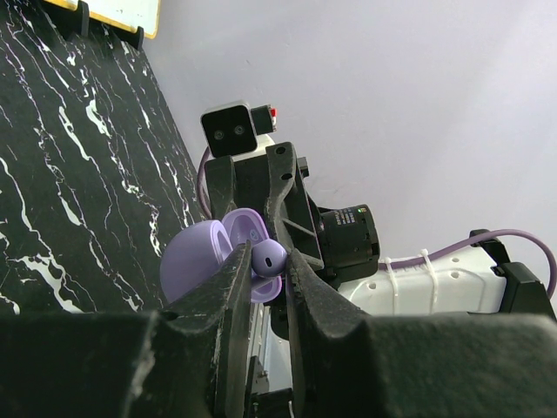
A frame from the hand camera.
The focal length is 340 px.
What's the depth to the purple earbud located at (268, 257)?
approximately 139 millimeters
What's the depth to the surface at (505, 51)?
approximately 565 millimeters
What's the depth to the surface at (518, 303)?
approximately 334 millimeters
What's the depth to the surface at (248, 244)?
approximately 144 millimeters
What's the depth to the surface at (361, 360)?
approximately 33 millimeters
